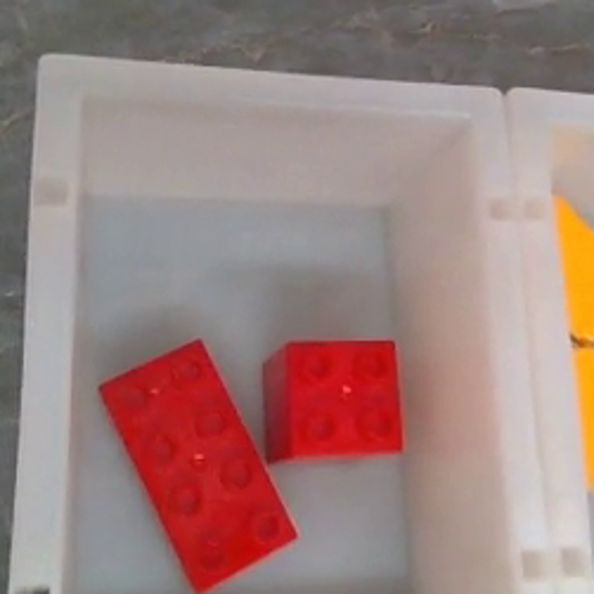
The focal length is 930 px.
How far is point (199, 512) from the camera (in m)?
0.255
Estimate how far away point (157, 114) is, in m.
0.234
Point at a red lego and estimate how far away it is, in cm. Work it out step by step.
Pixel: (221, 514)
Edges: (148, 363), (248, 567)
Apparent size = √((248 − 148)² + (567 − 363)²) = 227 px
Real size ≈ 6.3 cm
Depth = focal length × real size ÷ apparent size = 930 × 6.3 ÷ 227 = 25.8 cm
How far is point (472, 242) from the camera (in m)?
0.248
